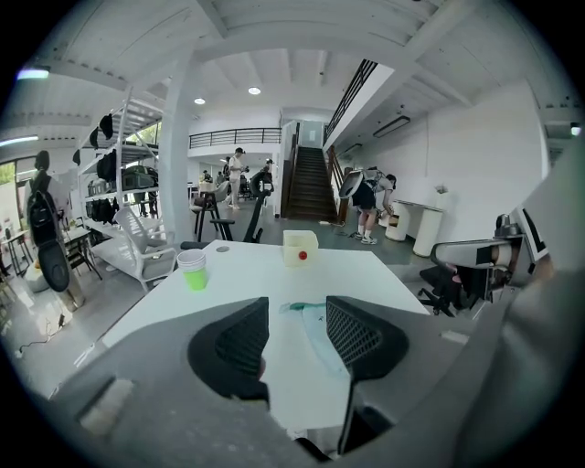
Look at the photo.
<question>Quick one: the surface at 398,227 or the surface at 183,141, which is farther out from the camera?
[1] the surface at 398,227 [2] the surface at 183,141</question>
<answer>1</answer>
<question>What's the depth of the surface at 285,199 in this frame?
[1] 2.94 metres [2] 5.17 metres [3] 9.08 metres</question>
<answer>1</answer>
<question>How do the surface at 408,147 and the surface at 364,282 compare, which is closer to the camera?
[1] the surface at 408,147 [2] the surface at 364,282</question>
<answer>2</answer>
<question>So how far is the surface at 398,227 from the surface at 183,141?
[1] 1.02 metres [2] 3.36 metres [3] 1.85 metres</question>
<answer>2</answer>
